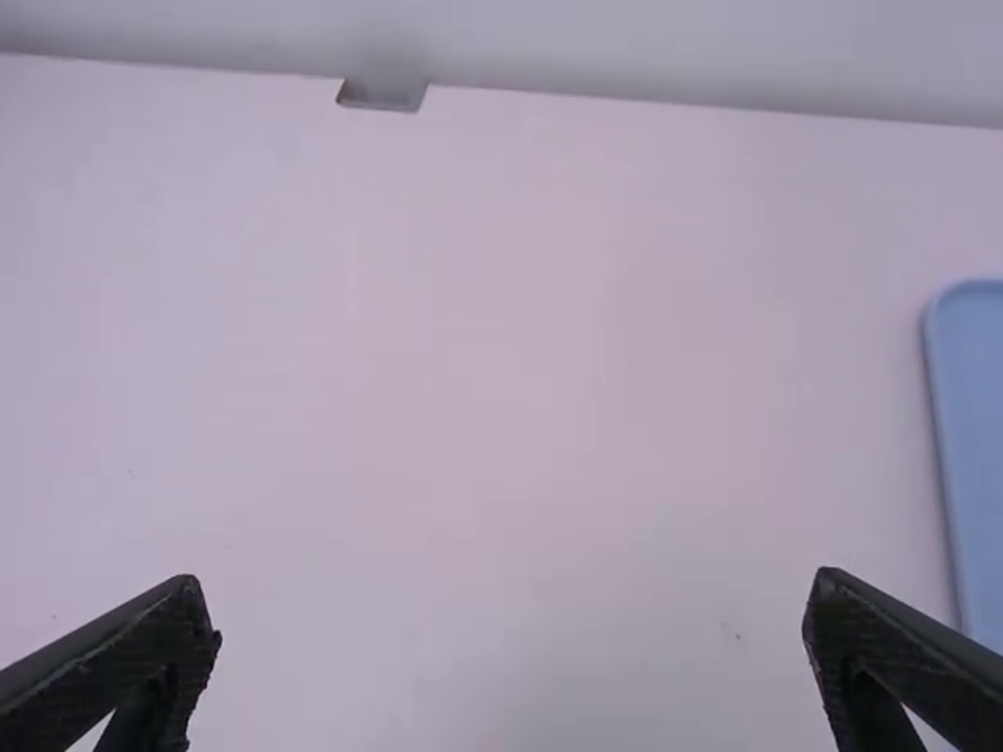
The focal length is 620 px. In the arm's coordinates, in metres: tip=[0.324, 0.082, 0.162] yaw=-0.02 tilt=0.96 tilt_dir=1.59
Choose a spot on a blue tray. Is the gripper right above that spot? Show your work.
Blue tray: at (963, 328)
Where the gripper would land: (536, 680)
Gap right in the picture ~ 0.239 m
Gap up in the picture ~ 0.171 m
Picture right, in the arm's axes = (cos(yaw), sin(yaw)) = (cos(-0.02), sin(-0.02)) = (1.000, -0.020)
Picture up, in the arm's axes = (-sin(yaw), cos(yaw)) = (0.020, 1.000)
Move = gap right * picture right + gap up * picture up = 0.239 * (1.000, -0.020) + 0.171 * (0.020, 1.000) = (0.242, 0.166) m
New position = tip + move = (0.324, 0.082) + (0.242, 0.166) = (0.566, 0.248) m
Length of the move = sqrt(0.242**2 + 0.166**2) = 0.293 m
Lined up (within 0.02 m)? 0.293 >= 0.02, so no
